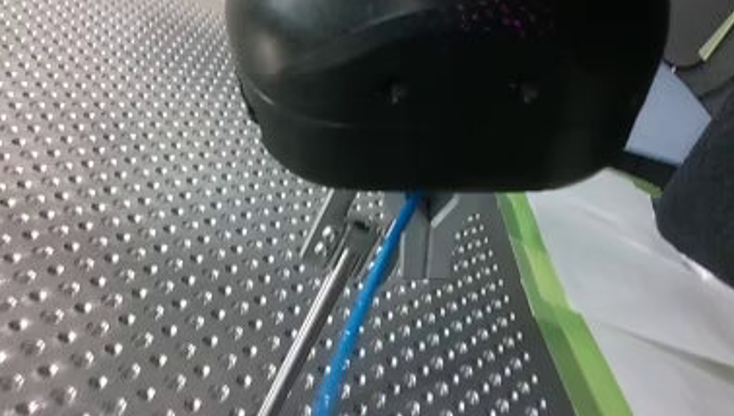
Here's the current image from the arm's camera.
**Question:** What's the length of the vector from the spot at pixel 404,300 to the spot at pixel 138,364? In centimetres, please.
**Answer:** 17.5 cm

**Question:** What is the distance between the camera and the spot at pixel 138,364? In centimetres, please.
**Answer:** 26.6 cm

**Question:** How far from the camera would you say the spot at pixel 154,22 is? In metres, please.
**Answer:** 0.617 m

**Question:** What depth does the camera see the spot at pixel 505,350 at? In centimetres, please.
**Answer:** 38.4 cm

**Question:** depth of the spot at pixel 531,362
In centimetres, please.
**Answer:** 38.4 cm

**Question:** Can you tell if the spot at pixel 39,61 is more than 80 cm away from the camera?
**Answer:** no

